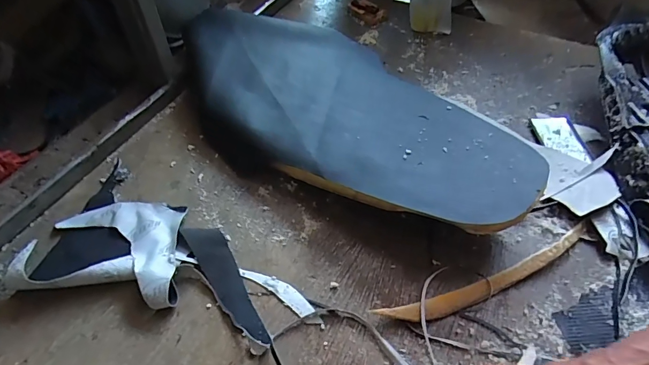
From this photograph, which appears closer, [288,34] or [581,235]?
[581,235]

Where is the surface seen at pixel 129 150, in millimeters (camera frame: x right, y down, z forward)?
(-343, -57, 685)

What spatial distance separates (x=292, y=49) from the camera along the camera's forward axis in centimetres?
78.5

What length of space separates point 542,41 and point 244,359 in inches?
38.70

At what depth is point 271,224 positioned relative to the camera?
605 millimetres

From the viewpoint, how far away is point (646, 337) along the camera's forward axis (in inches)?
13.07

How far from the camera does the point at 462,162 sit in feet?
1.872

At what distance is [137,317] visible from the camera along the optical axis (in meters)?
0.514

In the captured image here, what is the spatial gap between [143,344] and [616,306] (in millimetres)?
626

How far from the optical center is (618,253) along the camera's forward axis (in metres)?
0.574

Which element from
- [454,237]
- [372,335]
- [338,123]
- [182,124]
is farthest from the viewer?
[182,124]

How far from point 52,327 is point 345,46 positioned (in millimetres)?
696

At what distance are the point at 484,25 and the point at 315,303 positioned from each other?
892mm

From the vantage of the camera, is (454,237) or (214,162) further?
(214,162)

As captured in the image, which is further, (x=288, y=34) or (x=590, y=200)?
(x=288, y=34)

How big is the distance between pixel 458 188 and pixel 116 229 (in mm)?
506

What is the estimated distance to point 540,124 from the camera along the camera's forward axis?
2.498 feet

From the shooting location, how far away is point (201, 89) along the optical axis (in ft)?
2.408

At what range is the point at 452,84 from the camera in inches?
33.46

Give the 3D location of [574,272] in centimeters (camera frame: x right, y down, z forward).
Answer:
(36.0, 13.0, 55.9)

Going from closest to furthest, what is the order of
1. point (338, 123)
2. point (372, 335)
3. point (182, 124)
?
point (372, 335), point (338, 123), point (182, 124)

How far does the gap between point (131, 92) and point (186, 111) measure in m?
0.108

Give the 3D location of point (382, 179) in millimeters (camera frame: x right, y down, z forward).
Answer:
(83, -4, 559)
